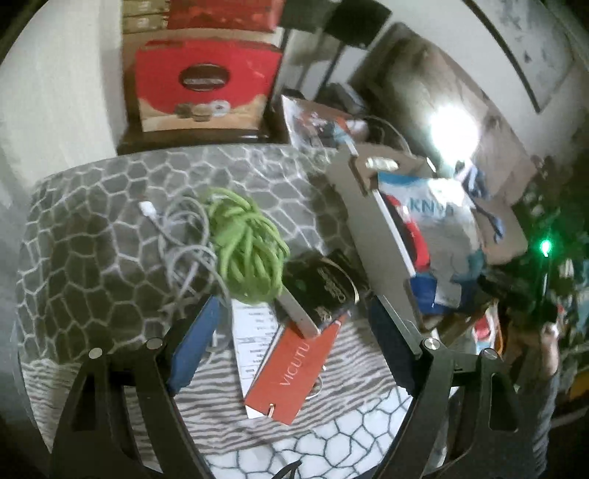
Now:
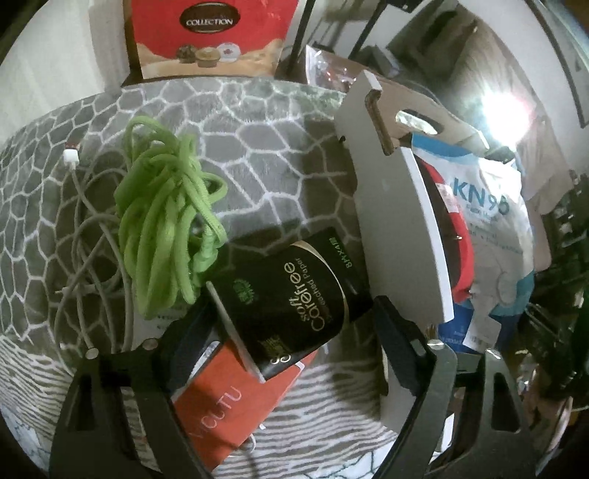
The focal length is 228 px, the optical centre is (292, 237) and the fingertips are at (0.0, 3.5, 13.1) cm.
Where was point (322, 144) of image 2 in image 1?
[321, 191]
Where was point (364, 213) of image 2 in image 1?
[355, 233]
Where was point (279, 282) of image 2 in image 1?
[317, 279]
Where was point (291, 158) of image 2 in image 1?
[305, 203]
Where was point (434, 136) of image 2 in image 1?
[393, 171]
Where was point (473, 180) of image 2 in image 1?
[424, 196]
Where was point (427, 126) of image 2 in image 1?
[388, 162]
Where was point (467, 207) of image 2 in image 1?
[421, 216]
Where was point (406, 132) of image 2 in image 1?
[373, 171]
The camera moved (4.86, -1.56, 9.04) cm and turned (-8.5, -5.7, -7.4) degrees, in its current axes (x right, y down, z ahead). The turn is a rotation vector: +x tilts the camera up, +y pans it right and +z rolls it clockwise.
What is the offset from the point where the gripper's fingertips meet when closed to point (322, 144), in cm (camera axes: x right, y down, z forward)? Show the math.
In image 1: (321, 191)
Lens distortion: small
Corrected for the turn = (321, 191) rotated by (8.5, 5.7, 7.4) degrees = (354, 159)
Parallax in x = 354 − 322 = 32 px
Pixels from centre = 354 − 292 = 62 px
Depth = (focal length × move right − pixels from centre × move ahead) ÷ parallax = (228 × 4.86 − 62 × 9.04) ÷ 32 = (1108.08 − 560.48) ÷ 32 = 547.6 ÷ 32 = 17.1 cm
Right of the camera ≈ 2.4 cm
Down from the camera ≈ -7.5 cm
From the fingertips = (right, down, depth) − fingertips = (2.4, -7.5, 17.1) − (0.0, 3.5, 13.1) = (2.4, -11.0, 4.0) cm
Between the fingers? no
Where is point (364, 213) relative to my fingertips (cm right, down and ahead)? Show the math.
In image 1: (355, 233)
Lens distortion: small
Corrected for the turn = (355, 233) rotated by (8.5, 5.7, 7.4) degrees = (383, 208)
Parallax in x = 383 − 364 = 19 px
Pixels from centre = 383 − 292 = 91 px
Depth = (focal length × move right − pixels from centre × move ahead) ÷ parallax = (228 × 4.86 − 91 × 9.04) ÷ 19 = (1108.08 − 822.64) ÷ 19 = 285.44 ÷ 19 = 15.0 cm
Right of the camera ≈ 5.0 cm
Down from the camera ≈ -1.6 cm
From the fingertips = (right, down, depth) − fingertips = (5.0, -1.6, 15.0) − (0.0, 3.5, 13.1) = (5.0, -5.1, 1.9) cm
Between the fingers? no
